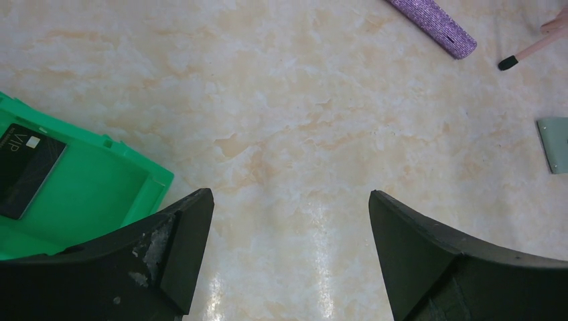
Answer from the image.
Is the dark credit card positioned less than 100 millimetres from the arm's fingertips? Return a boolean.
False

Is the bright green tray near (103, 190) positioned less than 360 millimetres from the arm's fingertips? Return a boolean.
True

